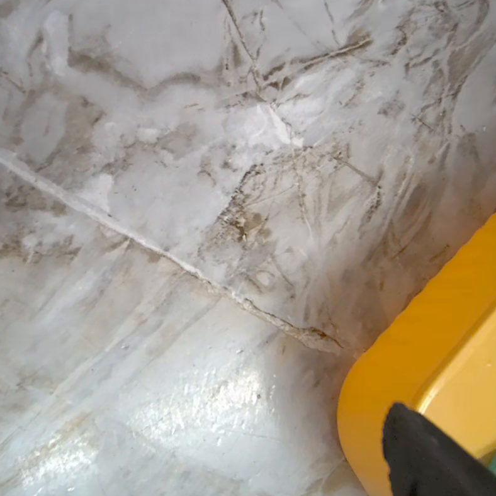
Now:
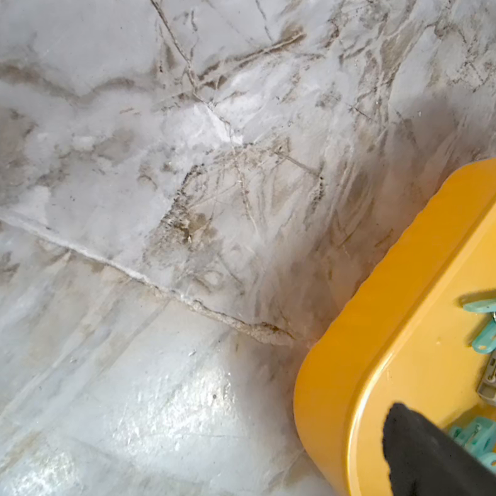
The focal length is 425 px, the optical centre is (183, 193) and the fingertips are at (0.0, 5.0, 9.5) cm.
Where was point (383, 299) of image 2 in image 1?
[435, 315]
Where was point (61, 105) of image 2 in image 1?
[129, 96]
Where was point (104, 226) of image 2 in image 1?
[162, 218]
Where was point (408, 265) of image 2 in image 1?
[464, 283]
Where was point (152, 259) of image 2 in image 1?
[206, 254]
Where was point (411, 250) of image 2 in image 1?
[468, 267]
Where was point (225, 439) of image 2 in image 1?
[266, 440]
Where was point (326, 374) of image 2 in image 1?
[372, 386]
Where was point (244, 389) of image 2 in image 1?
[288, 392]
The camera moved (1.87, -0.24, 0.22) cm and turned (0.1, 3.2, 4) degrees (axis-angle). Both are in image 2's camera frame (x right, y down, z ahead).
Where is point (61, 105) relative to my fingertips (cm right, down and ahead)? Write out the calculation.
Match in image 1: (129, 96)
Lens distortion: small
Without the rotation = (129, 96) rotated by (-0.1, -3.2, -4) degrees = (98, 101)
Shift in x = 98 − 61 = 37 px
Pixels from centre = 98 − 183 = -85 px
Depth = (focal length × move right − pixels from centre × move ahead) ÷ shift = (425 × 1.87 − (-85) × 0.22) ÷ 37 = (794.75 − (-18.7)) ÷ 37 = 813.45 ÷ 37 = 22.0 cm
Right of the camera ≈ -6.4 cm
Down from the camera ≈ -4.3 cm
From the fingertips = (right, down, depth) − fingertips = (-6.4, -4.3, 22.0) − (0.0, 5.0, 9.5) = (-6.4, -9.3, 12.5) cm
Is that point where the fingertips would close? no
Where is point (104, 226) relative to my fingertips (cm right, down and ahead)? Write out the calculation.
Match in image 1: (162, 218)
Lens distortion: small
Without the rotation = (162, 218) rotated by (-0.1, -3.2, -4) degrees = (140, 221)
Shift in x = 140 − 104 = 36 px
Pixels from centre = 140 − 183 = -43 px
Depth = (focal length × move right − pixels from centre × move ahead) ÷ shift = (425 × 1.87 − (-43) × 0.22) ÷ 36 = (794.75 − (-9.46)) ÷ 36 = 804.21 ÷ 36 = 22.3 cm
Right of the camera = (x − centre x) × depth ÷ focal length = (104 − 183) × 22.3 ÷ 425 = -4.1 cm
Down from the camera = (y − centre y) × depth ÷ focal length = (226 − 193) × 22.3 ÷ 425 = 1.7 cm
From the fingertips = (right, down, depth) − fingertips = (-4.1, 1.7, 22.3) − (0.0, 5.0, 9.5) = (-4.1, -3.3, 12.8) cm
Is that point where the fingertips would close? no
